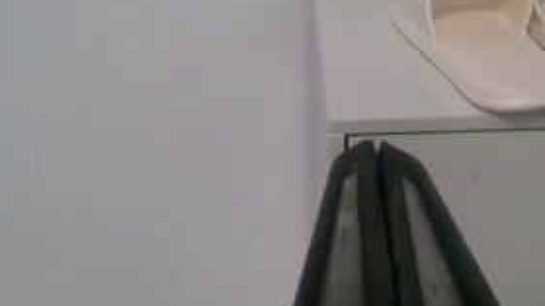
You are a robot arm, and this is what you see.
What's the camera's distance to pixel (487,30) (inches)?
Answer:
roughly 14.6 inches
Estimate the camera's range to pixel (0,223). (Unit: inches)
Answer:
roughly 25.3 inches
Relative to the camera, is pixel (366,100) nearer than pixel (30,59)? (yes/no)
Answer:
yes
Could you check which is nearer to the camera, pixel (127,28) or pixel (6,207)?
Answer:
pixel (127,28)
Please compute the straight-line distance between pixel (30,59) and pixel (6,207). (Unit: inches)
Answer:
roughly 6.4 inches
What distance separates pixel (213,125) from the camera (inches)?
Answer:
roughly 23.1 inches
